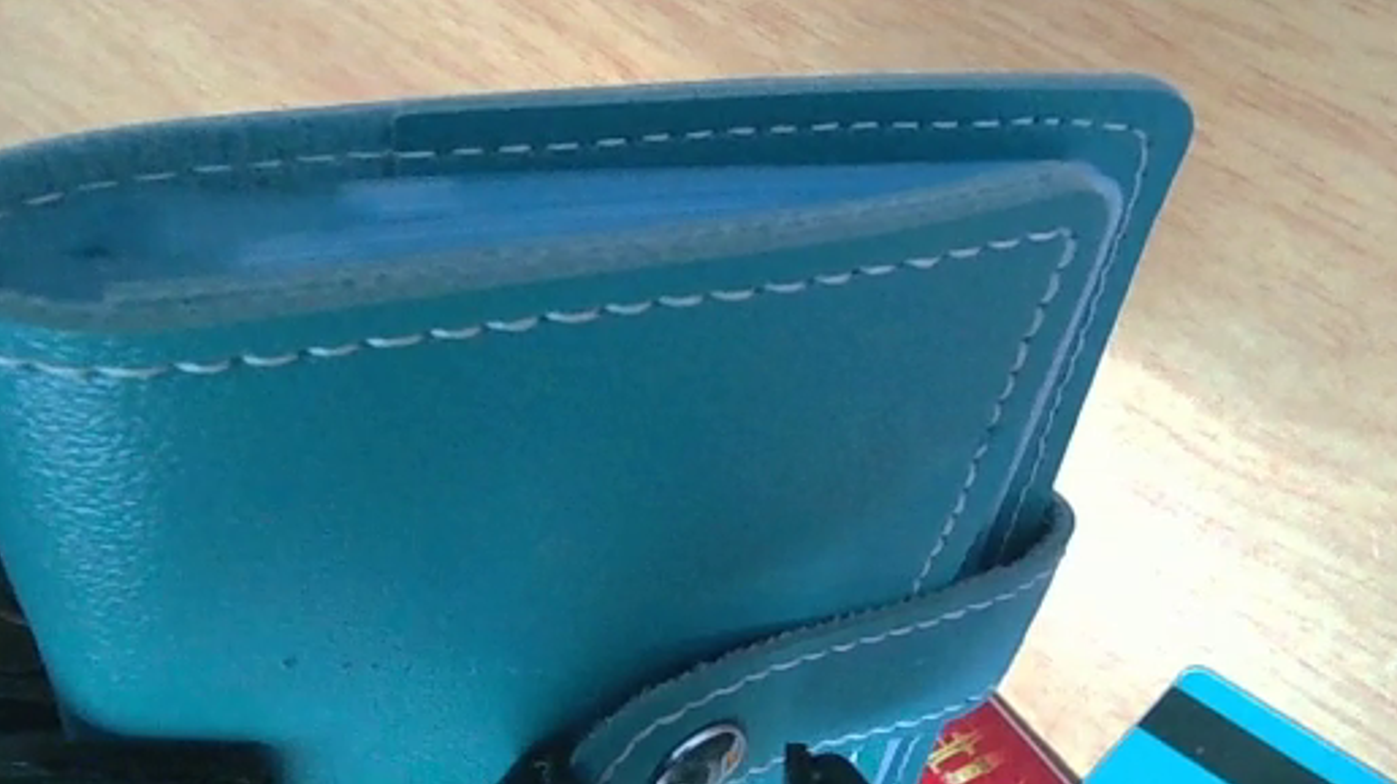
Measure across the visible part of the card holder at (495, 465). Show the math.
Actual size: about 8.0 cm
Edge pixels: (35, 636), (1077, 77)
Size in pixels = sqrt((1077 - 35)^2 + (636 - 77)^2) = 1182 px
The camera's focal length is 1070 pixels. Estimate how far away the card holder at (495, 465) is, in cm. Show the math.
Depth = focal length * actual size / size in pixels = 1070 * 8.0 / 1182 = 7.2 cm
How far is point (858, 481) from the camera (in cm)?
8.2
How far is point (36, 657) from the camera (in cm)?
7.9
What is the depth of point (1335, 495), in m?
0.17
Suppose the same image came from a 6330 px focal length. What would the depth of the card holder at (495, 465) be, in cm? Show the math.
Depth = focal length * actual size / size in pixels = 6330 * 8.0 / 1182 = 42.8 cm
